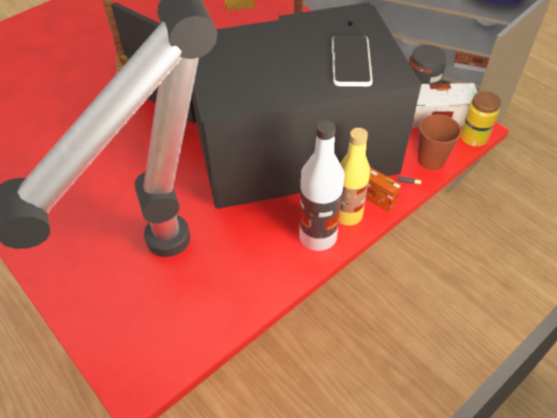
Any idea how far the bottle near column 320, row 192 is from the phone near column 351, row 60?
[1] 28.5 centimeters
[2] 13.0 centimeters
[3] 62.5 centimeters
-> [1] 28.5 centimeters
How long would a straight line from the box near column 382, row 191 to the spot at pixel column 387, row 308 be?
[1] 54.8 centimeters
[2] 137.2 centimeters
[3] 86.7 centimeters
-> [3] 86.7 centimeters
Does the bottle near column 320, row 192 lie farther from the camera than the spot at pixel column 387, row 308?
[1] No
[2] Yes
-> [1] No
Which is closer to the camera if you compare the spot at pixel column 187, row 123 and the box near column 382, row 191?
[1] the box near column 382, row 191
[2] the spot at pixel column 187, row 123
-> [1] the box near column 382, row 191
Now determine: the spot at pixel column 66, row 68 or the spot at pixel column 319, row 34, which is farther from the camera?
[1] the spot at pixel column 319, row 34
[2] the spot at pixel column 66, row 68
-> [2] the spot at pixel column 66, row 68
If you stretched a string from the spot at pixel column 175, row 228 straight to the cup near column 439, row 131, how long would it be?
[1] 60.9 centimeters
[2] 38.6 centimeters
[3] 24.5 centimeters
[4] 15.5 centimeters
-> [1] 60.9 centimeters
